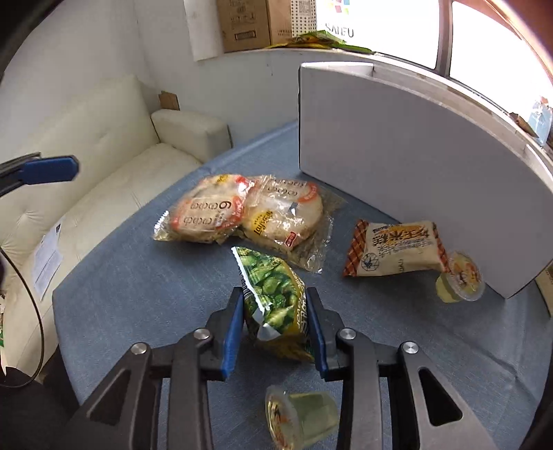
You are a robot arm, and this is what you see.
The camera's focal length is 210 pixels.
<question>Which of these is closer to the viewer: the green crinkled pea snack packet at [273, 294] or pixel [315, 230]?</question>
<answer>green crinkled pea snack packet at [273, 294]</answer>
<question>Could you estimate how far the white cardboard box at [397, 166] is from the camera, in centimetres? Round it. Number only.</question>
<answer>15</answer>
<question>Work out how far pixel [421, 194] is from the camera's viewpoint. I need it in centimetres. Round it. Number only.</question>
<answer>14</answer>
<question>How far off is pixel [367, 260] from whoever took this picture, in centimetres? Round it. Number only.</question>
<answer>15</answer>
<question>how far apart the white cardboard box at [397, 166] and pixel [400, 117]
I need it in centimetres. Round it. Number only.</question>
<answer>4</answer>
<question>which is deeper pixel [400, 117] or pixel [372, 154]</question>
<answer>pixel [372, 154]</answer>
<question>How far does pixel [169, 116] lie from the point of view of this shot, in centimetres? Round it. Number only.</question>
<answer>80</answer>
